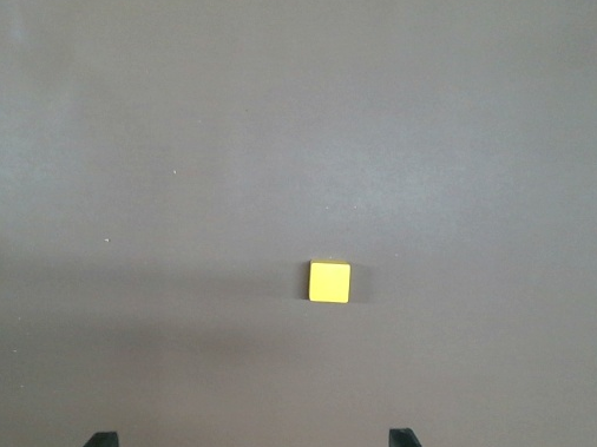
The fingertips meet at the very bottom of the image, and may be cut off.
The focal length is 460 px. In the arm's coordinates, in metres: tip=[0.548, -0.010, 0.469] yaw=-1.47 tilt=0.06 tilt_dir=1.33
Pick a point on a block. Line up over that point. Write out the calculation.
Block: pixel (329, 281)
Spot straight below the gripper: (293, 282)
Gap right in the picture ≈ 0.048 m
Gap up in the picture ≈ 0.006 m
Picture right, in the arm's axes = (cos(yaw), sin(yaw)) = (cos(-1.47), sin(-1.47)) = (0.101, -0.995)
Picture up, in the arm's axes = (-sin(yaw), cos(yaw)) = (0.995, 0.101)
Move = gap right · picture right + gap up · picture up = 0.048 · (0.101, -0.995) + 0.006 · (0.995, 0.101) = (0.011, -0.047) m
Goal = tip + move = (0.548, -0.010) + (0.011, -0.047) = (0.559, -0.057) m
Length of the move = √(0.011² + (-0.047)²) = 0.048 m
Already lined up (within 0.02 m)? 0.048 ≥ 0.02, so no
